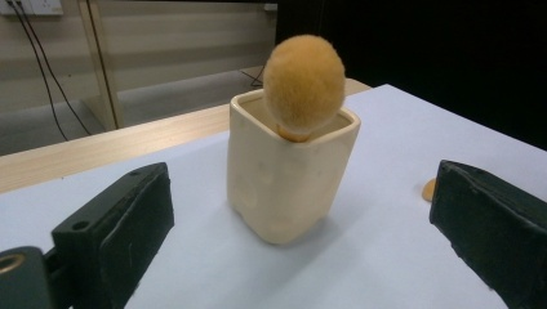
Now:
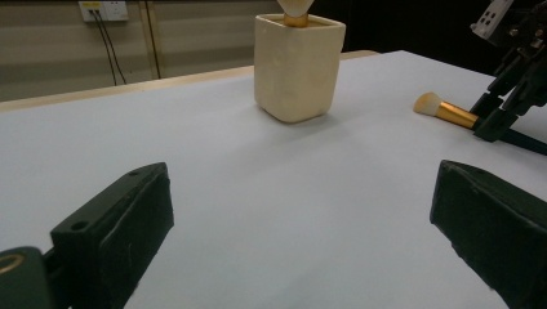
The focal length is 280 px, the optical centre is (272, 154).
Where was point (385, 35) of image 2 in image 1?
[356, 45]
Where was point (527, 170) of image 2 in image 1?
out of view
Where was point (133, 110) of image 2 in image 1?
[40, 226]
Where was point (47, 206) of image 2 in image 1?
out of view
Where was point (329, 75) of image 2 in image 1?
[334, 181]
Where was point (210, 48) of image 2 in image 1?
[167, 48]
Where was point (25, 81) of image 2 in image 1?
out of view
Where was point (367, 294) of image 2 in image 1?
out of view
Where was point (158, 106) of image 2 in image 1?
hidden
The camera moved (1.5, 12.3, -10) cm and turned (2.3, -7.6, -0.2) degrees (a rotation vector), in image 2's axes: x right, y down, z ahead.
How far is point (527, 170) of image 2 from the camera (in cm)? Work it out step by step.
Match in image 1: out of view, so can't triangulate
Depth by eye ≈ 28.3 cm
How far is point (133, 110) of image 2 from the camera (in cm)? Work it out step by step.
Match in image 1: (40, 226)
Lens distortion: small
Corrected for the turn = (40, 226) rotated by (-2.3, 7.6, 0.2) degrees = (95, 230)
Parallax in y = 230 - 110 = 120 px
Pixels from centre = 230 - 154 = 76 px
Depth = (focal length × move down - pixels from centre × move ahead) / parallax = (280 × 12.3 - 76 × (-10)) / 120 = (3444 - (-760)) / 120 = 4204 / 120 = 35.0 cm
